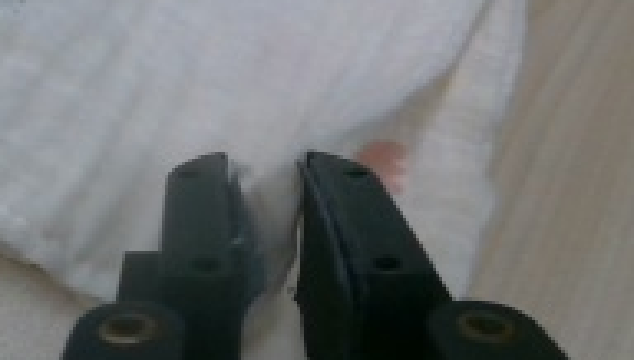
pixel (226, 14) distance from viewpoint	135 millimeters
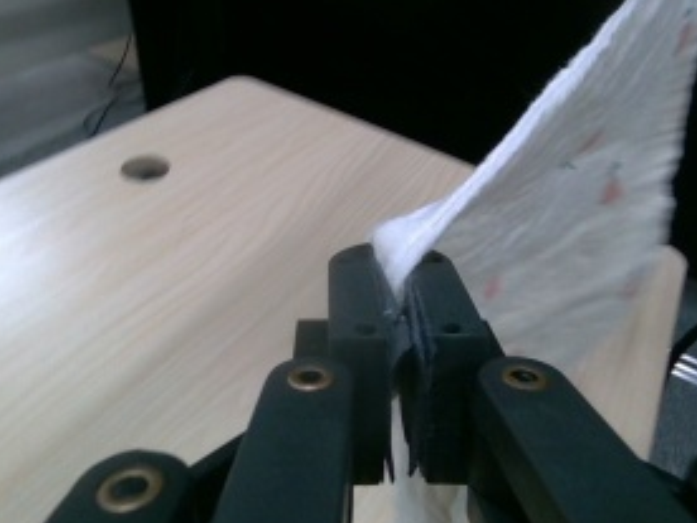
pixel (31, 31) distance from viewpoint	1467 millimeters
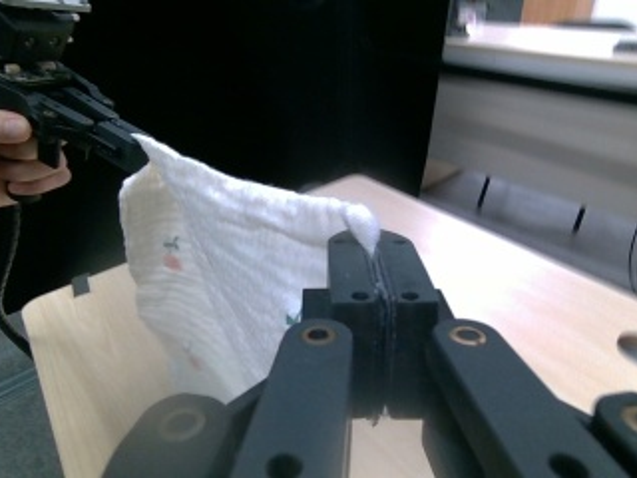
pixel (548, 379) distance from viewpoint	426 millimeters
